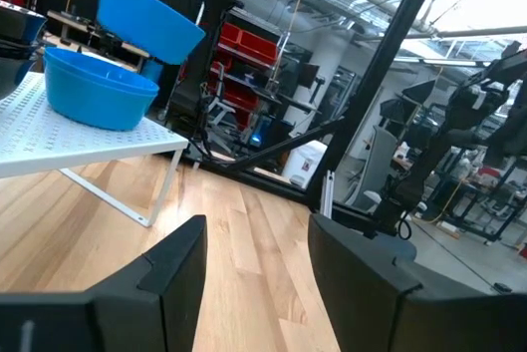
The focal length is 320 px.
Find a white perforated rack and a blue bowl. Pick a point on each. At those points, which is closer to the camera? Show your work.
White perforated rack: at (12, 139), depth: about 23.3 cm
Blue bowl: at (110, 108), depth: about 33.2 cm
Comparison: 23.3 < 33.2
Answer: white perforated rack
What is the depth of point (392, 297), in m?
0.061
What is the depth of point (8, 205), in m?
0.373
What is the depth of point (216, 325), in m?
0.338
